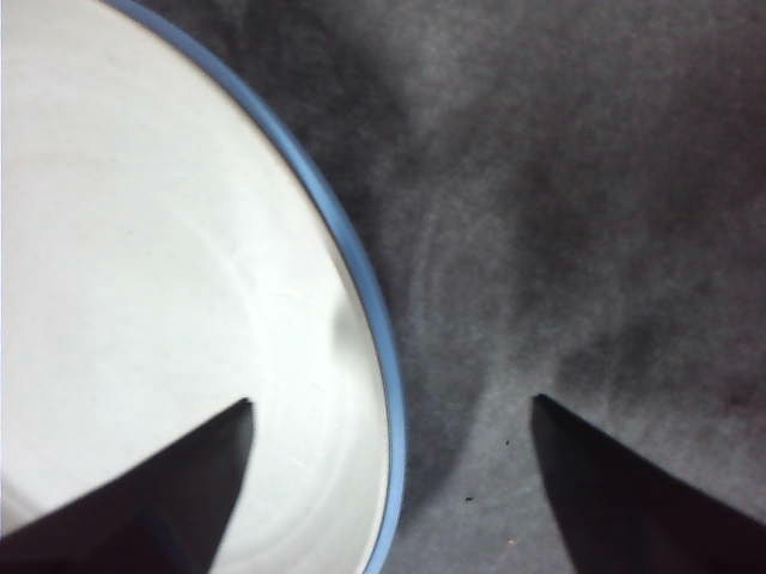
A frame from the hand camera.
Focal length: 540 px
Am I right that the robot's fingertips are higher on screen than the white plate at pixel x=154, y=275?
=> No.
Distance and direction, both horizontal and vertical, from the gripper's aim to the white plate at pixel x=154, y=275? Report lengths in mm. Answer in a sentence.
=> Correction is 67 millimetres left and 20 millimetres up.
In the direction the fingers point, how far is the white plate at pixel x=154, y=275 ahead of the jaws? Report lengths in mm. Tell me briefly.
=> Around 38 millimetres forward.
